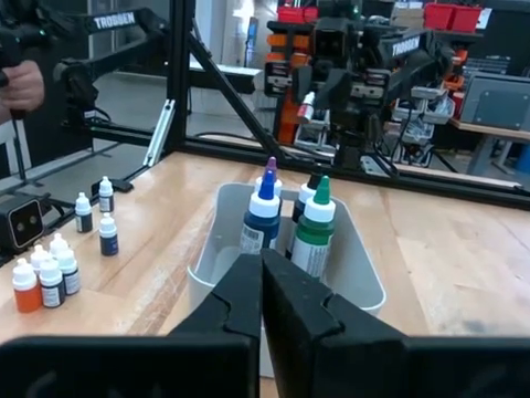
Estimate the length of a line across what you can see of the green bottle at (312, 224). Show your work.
Real size ≈ 3.2 cm
Endpoints: (299, 221), (333, 229)
Apparent size = √((333 - 299)² + (229 - 221)²) = 35 px
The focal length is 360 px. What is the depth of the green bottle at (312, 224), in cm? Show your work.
Depth = focal length · real size / apparent size = 360 · 3.2 / 35 = 32.9 cm
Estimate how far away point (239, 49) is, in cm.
418.5
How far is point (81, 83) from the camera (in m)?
0.758
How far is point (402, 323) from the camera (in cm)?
33.7
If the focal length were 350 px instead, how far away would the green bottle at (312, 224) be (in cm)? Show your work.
Depth = focal length · real size / apparent size = 350 · 3.2 / 35 = 32.0 cm
